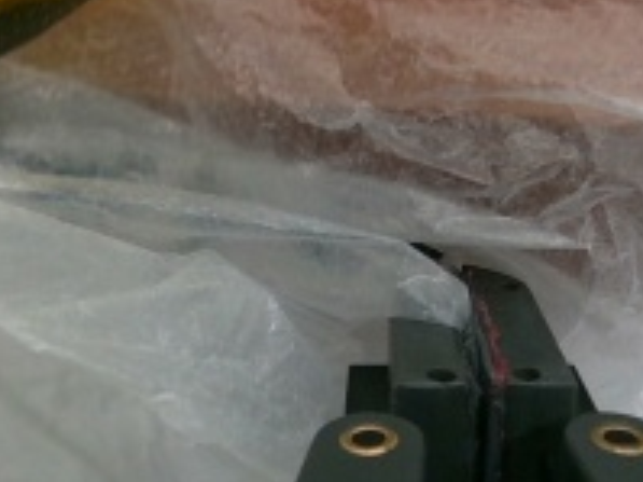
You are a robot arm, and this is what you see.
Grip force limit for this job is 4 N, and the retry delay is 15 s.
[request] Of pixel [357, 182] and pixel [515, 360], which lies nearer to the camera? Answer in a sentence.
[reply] When pixel [357, 182] and pixel [515, 360] are compared by distance to the camera, the closer is pixel [515, 360].
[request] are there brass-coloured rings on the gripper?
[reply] Yes, there are.
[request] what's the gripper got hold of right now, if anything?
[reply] It's pinching the edge of a thin, clear plastic sheet or bag.
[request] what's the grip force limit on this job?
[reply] The grip force limit is 4 N.
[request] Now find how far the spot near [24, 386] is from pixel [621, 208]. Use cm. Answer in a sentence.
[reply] The Euclidean distance from pixel [621, 208] to the spot near [24, 386] measures 13.2 centimeters.
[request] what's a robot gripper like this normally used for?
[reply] It's used for grasping and moving objects.
